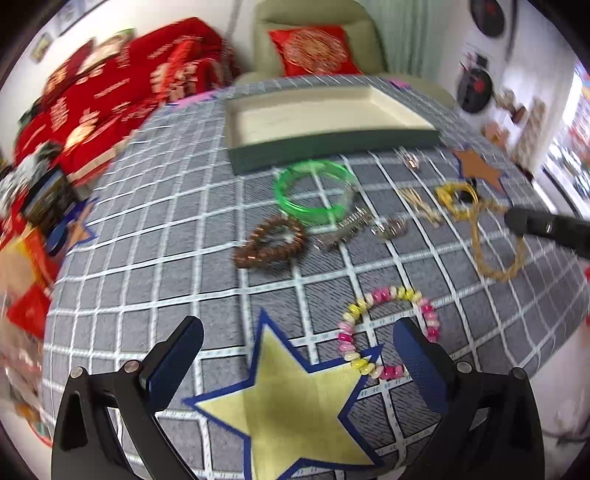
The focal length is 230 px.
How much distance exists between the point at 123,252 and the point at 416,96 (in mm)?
671

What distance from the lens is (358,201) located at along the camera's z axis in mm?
203

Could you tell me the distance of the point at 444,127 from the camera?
1.050 ft

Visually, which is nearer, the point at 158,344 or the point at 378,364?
the point at 158,344

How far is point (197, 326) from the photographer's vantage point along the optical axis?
3.76 inches

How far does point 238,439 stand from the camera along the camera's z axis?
99mm

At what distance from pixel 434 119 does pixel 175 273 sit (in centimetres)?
50.1

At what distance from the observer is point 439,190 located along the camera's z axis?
0.665 ft

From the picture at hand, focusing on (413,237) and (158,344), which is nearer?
(158,344)

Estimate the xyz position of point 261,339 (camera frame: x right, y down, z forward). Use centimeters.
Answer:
(-2.3, 5.6, 13.8)

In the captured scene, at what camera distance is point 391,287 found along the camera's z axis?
0.15 metres

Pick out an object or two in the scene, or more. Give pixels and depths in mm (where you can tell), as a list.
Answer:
- braided cord (494, 254)
- green bangle (313, 192)
- brown coil tie (271, 242)
- empty cream-lined green tray (332, 144): 228 mm
- bead bracelet (387, 328)

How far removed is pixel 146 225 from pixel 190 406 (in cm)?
18.1

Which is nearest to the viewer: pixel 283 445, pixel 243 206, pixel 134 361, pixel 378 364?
pixel 134 361

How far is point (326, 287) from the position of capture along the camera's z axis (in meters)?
0.16

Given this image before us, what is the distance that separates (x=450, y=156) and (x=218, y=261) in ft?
1.09

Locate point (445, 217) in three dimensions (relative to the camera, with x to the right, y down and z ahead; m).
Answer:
(0.146, -0.035, 0.189)

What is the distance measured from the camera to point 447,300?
5.64 inches
